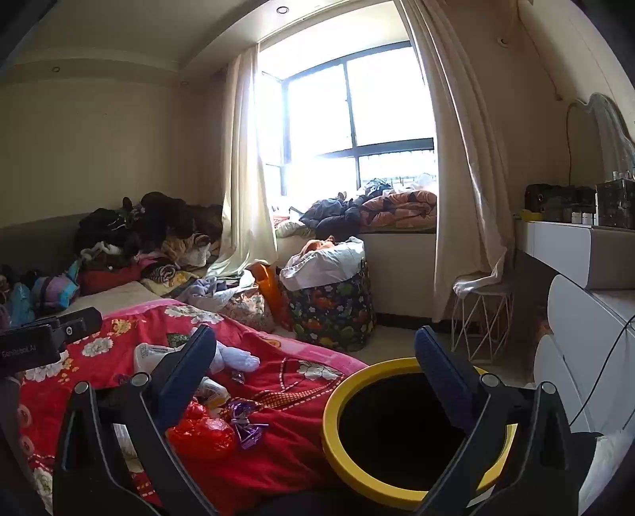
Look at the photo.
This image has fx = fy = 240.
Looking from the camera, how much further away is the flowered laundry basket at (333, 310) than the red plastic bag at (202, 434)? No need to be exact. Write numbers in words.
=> One hundred eleven centimetres.
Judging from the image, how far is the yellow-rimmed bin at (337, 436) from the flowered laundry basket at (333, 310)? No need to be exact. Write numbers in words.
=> One hundred eight centimetres.
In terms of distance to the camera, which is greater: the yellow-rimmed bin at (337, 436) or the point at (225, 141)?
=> The point at (225, 141).
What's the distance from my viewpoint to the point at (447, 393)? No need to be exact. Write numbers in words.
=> Seven centimetres.
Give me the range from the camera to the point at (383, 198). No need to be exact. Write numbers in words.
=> One hundred fifty-five centimetres.
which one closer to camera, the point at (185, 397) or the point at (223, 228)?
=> The point at (185, 397).
